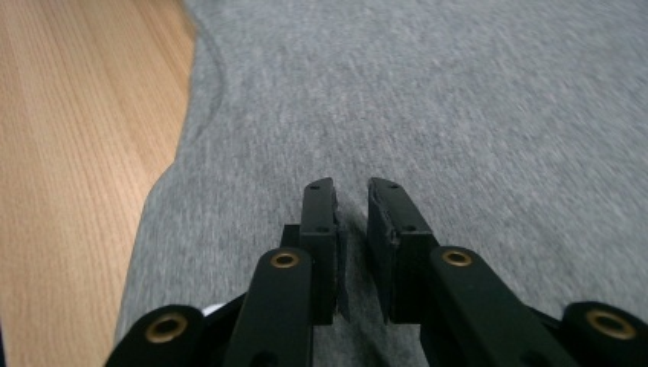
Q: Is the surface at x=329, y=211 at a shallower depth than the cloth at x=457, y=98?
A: Yep.
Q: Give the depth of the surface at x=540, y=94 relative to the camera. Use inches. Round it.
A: 6 in.
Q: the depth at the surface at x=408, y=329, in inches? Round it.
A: 4 in.
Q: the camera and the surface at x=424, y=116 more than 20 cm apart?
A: Nope.
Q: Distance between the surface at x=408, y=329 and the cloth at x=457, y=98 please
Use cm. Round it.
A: 11 cm.
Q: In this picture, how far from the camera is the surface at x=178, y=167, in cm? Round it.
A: 12 cm.
